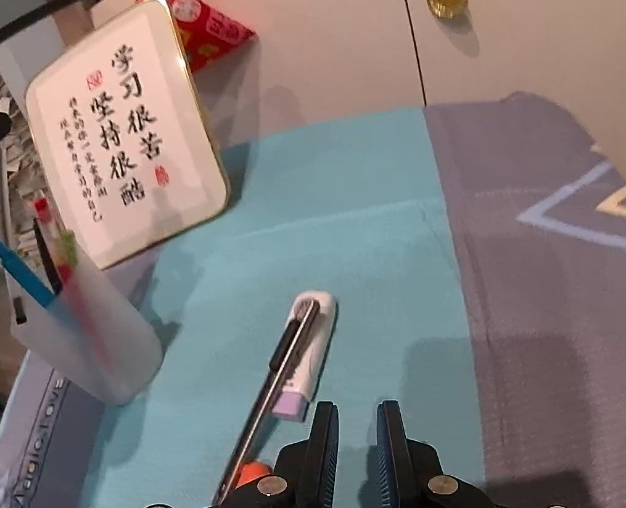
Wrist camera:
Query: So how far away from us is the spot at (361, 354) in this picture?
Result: 0.198 meters
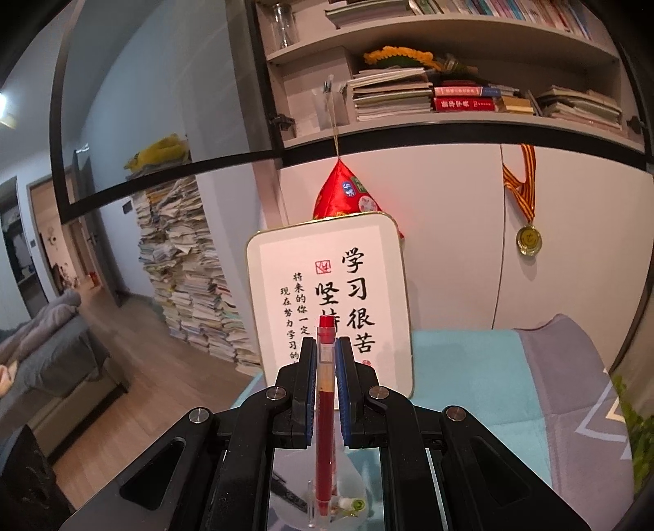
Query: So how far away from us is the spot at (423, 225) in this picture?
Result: 0.494 meters
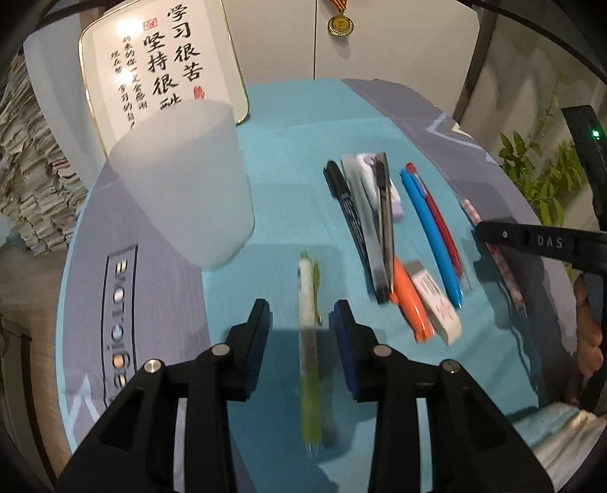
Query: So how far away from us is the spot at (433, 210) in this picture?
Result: 0.179 meters
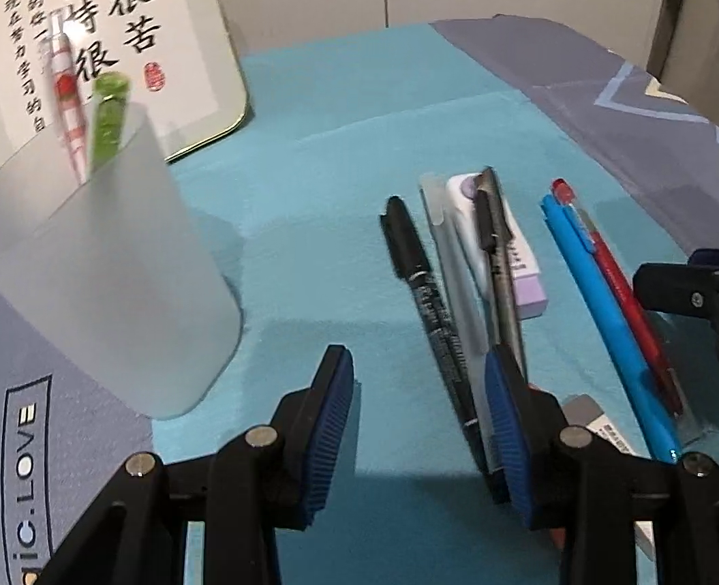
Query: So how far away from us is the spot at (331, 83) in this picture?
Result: 0.284 meters
